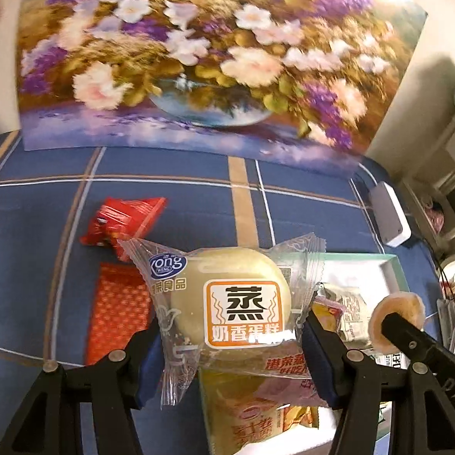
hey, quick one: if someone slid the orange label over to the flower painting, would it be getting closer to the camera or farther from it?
farther
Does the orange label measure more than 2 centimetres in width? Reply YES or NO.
YES
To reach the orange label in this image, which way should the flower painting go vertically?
down
